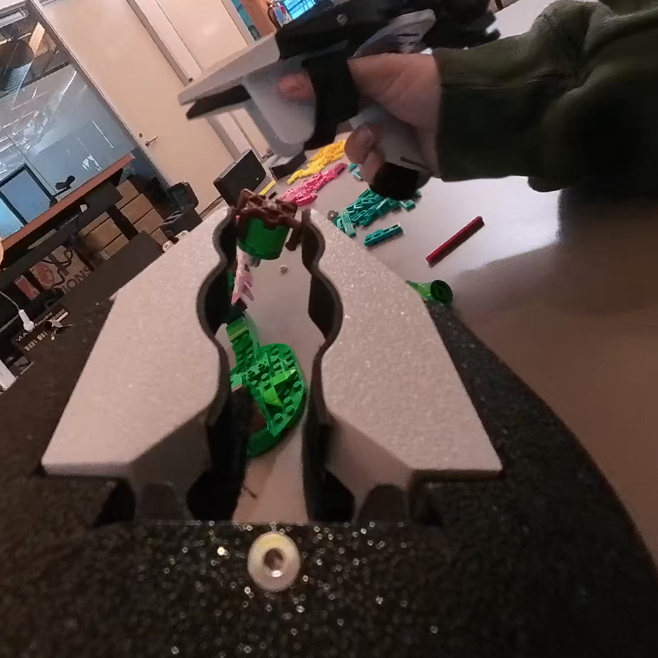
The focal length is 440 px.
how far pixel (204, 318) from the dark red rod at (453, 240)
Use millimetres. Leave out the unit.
240
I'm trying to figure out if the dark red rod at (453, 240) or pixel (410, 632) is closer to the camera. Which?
pixel (410, 632)
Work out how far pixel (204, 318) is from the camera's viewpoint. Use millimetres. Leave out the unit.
89
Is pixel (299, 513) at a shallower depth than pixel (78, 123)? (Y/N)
Y.
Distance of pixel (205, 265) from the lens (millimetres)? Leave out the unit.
101
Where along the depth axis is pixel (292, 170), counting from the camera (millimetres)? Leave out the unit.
695
